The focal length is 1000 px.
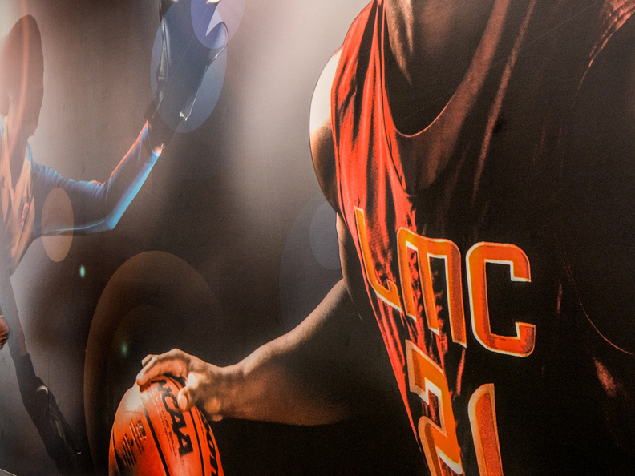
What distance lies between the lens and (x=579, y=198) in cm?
285

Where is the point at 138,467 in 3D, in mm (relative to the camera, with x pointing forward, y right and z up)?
(4557, -817, -1042)

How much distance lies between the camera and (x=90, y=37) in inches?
194

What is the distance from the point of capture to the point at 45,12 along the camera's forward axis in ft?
17.5

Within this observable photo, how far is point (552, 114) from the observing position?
9.52 ft

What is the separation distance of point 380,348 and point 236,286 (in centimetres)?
82

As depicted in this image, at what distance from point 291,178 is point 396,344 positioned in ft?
2.56

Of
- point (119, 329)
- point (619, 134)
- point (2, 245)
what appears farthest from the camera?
point (2, 245)

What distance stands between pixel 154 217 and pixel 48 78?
133 cm

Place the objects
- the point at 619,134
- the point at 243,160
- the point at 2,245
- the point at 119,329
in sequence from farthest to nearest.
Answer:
1. the point at 2,245
2. the point at 119,329
3. the point at 243,160
4. the point at 619,134

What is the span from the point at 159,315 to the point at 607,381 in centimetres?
220

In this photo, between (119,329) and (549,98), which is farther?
(119,329)

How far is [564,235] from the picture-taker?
2.88 meters

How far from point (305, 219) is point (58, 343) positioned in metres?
2.09

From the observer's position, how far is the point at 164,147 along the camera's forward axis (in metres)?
4.41

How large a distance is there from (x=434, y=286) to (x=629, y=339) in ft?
2.13

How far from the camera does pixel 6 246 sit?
570cm

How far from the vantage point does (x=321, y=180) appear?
11.9 ft

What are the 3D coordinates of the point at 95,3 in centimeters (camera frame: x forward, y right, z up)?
(490, -112, 119)

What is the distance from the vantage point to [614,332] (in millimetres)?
2782

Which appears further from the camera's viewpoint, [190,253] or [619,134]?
[190,253]

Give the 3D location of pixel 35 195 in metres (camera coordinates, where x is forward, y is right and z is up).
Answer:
(5.41, -1.57, 0.23)

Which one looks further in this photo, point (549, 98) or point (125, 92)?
point (125, 92)
